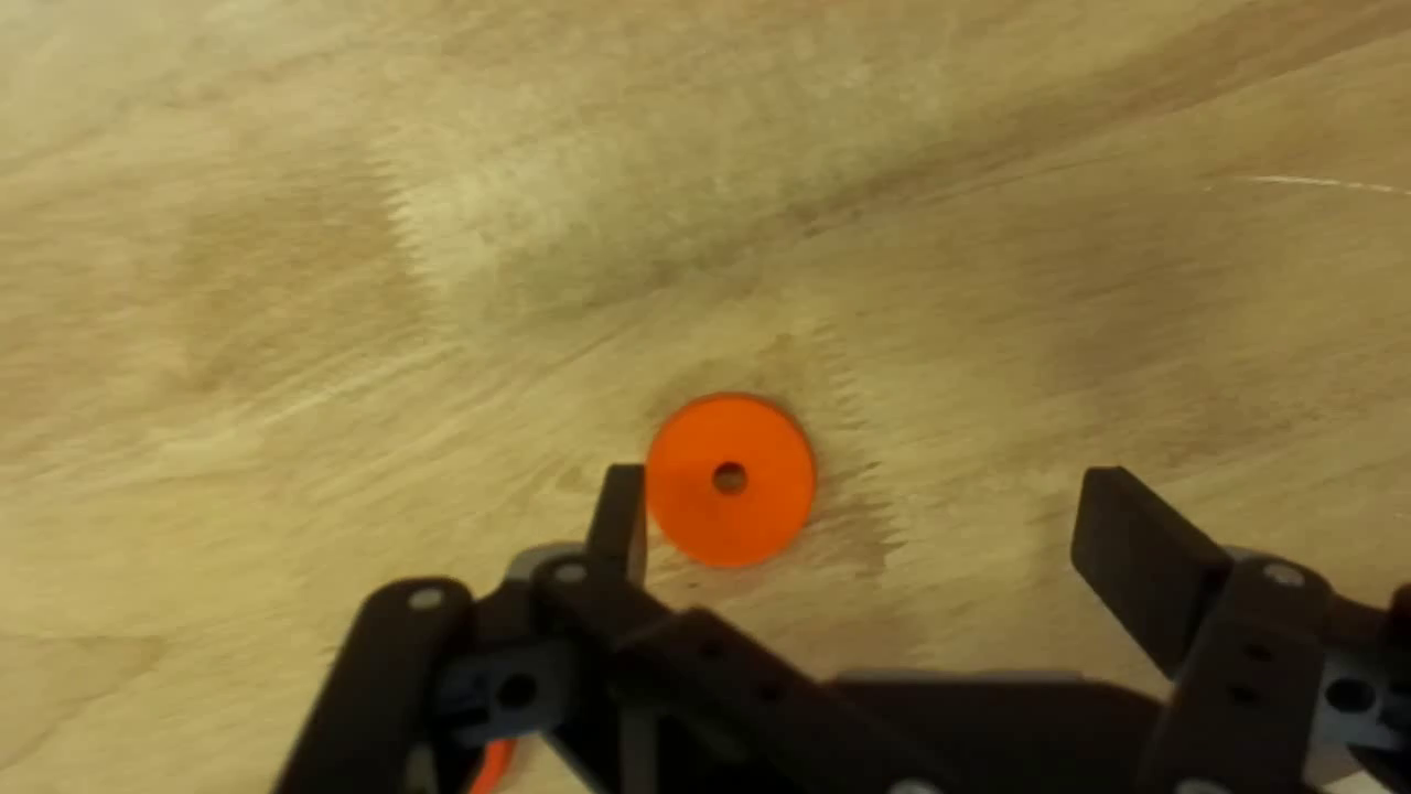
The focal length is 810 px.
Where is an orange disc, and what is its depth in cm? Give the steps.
Pixel: (732, 486)
Edges: (730, 394), (730, 566)
Size in pixels = 566 − 394 = 172 px
True size ≈ 3.8 cm
Depth = focal length × true size / size in pixels = 810 × 3.8 / 172 = 17.9 cm
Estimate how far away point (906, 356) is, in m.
0.177
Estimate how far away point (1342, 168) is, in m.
0.171
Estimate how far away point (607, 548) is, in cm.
12.4
